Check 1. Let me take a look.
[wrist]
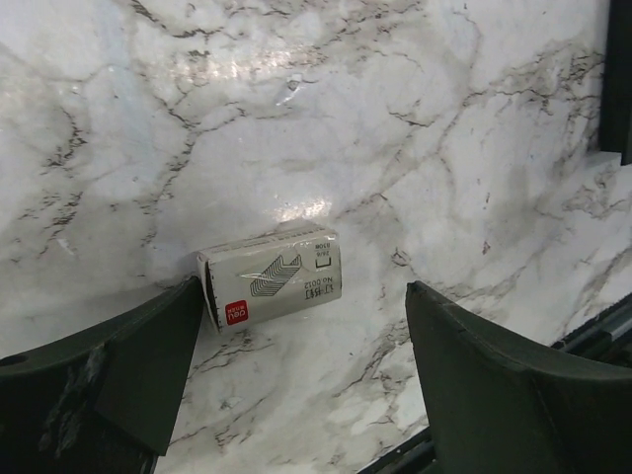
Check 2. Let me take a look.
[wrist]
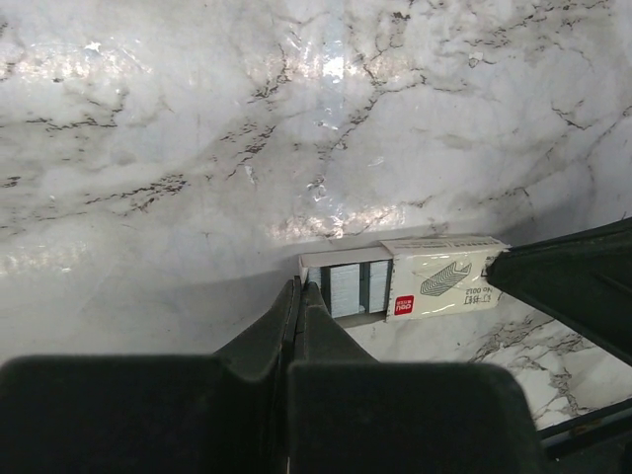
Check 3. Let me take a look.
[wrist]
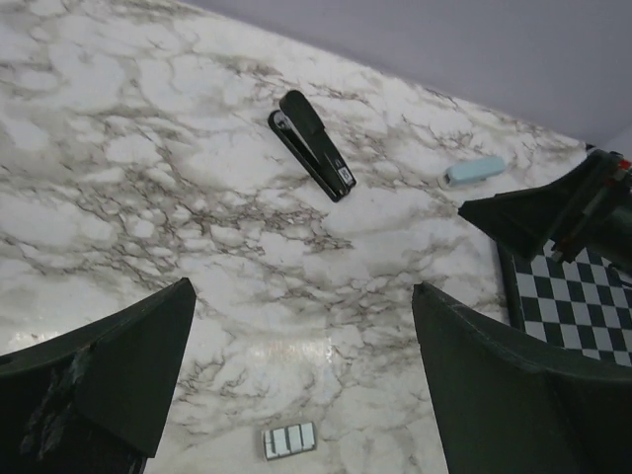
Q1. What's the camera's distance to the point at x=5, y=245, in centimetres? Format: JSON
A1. {"estimate_cm": 36.7}

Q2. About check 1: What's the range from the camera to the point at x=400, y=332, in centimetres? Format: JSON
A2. {"estimate_cm": 21.7}

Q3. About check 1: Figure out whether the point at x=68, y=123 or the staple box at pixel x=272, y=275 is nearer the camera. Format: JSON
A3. {"estimate": "point at x=68, y=123"}

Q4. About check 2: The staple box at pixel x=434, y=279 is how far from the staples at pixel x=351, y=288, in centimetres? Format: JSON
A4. {"estimate_cm": 3.6}

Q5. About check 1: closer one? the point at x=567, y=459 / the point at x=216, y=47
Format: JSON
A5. {"estimate": "point at x=567, y=459"}

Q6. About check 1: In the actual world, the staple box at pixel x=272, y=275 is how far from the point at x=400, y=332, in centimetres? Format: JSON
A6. {"estimate_cm": 10.0}

